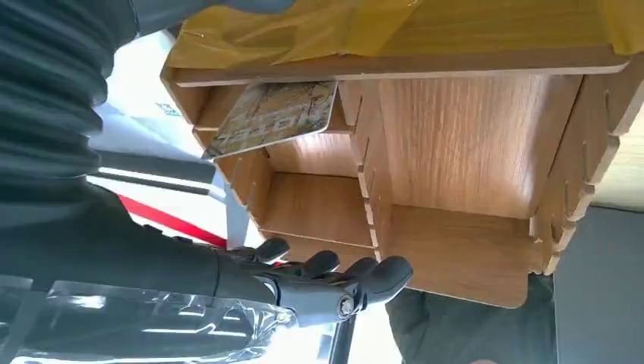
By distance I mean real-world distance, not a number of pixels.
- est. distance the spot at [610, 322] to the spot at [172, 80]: 41.4 centimetres.
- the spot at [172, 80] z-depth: 17.5 centimetres.
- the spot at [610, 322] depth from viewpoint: 30.2 centimetres.
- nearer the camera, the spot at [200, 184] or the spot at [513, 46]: The spot at [513, 46].
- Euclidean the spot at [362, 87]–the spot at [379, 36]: 3.5 centimetres.
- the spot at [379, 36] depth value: 13.8 centimetres.
